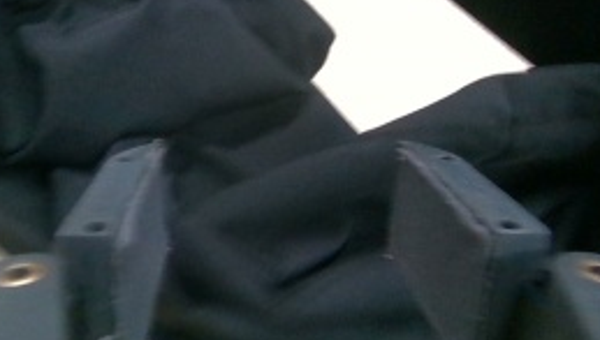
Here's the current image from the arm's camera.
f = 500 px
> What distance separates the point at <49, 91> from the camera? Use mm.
Looks like 172 millimetres.
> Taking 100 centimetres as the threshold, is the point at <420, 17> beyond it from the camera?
No.
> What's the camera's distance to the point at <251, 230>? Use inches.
About 7.3 inches.
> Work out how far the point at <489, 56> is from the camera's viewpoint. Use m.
It's roughly 0.503 metres from the lens.
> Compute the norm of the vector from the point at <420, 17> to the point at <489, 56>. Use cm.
Close to 7.7 centimetres.
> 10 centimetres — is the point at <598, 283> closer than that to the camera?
Yes.
